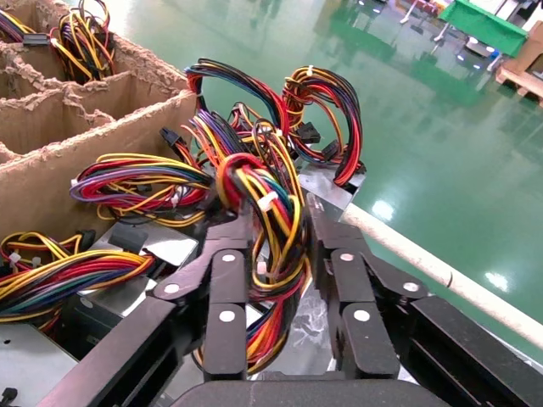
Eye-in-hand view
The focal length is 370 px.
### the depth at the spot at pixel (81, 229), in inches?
The depth is 12.5 in.

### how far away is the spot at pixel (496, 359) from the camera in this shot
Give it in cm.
About 7.9 cm from the camera.

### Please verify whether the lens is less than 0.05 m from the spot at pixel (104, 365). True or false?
False

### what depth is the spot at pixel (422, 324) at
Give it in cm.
The spot at pixel (422, 324) sits about 9.5 cm away.

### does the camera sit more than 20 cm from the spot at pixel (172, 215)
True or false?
True

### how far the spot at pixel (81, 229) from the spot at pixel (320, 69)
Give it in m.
roughly 0.268 m

